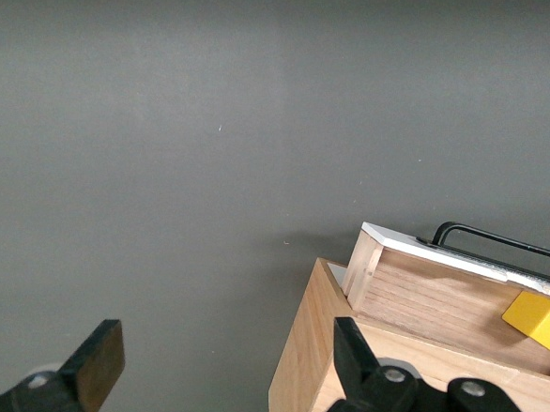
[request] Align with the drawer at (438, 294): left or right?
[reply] right
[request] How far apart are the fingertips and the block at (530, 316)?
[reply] 43.5 centimeters
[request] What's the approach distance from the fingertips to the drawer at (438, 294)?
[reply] 28.3 centimeters
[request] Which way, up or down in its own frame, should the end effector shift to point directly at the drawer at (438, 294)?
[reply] down
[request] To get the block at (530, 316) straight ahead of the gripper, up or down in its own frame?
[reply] down
